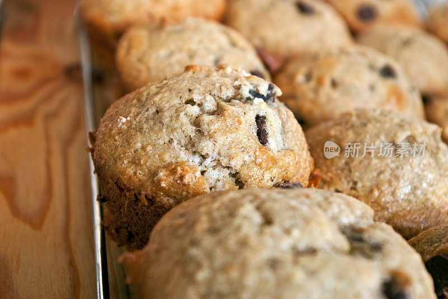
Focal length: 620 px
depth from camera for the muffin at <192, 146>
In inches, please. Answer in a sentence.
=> In camera coordinates, the muffin at <192, 146> has a depth of 7.8 inches.
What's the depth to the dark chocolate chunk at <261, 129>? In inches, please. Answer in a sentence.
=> The camera is separated from the dark chocolate chunk at <261, 129> by 8.0 inches.
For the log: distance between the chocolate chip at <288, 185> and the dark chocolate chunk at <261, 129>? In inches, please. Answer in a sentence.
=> The 3D distance between the chocolate chip at <288, 185> and the dark chocolate chunk at <261, 129> comes to 0.8 inches.
